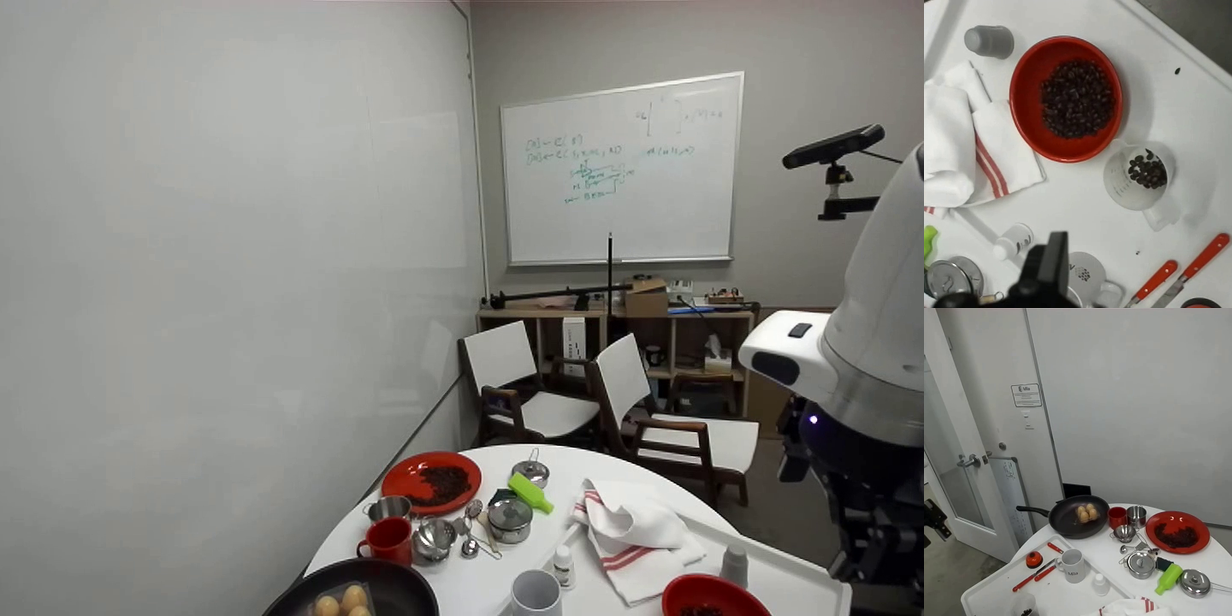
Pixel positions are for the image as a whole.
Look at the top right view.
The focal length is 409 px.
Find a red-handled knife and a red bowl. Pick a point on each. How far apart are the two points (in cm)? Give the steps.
Red-handled knife: at (1203, 258), depth ≈ 58.1 cm
Red bowl: at (1030, 106), depth ≈ 59.1 cm
Difference across the image ≈ 33.2 cm
Depth difference = 59.1 − 58.1 = 1.0 cm
Distance = √(difference across the image² + depth difference²) = √(33.2² + 1.0²) = 33.2 cm
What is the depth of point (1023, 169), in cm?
64.2
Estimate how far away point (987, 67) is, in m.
0.627
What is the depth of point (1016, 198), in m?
0.677
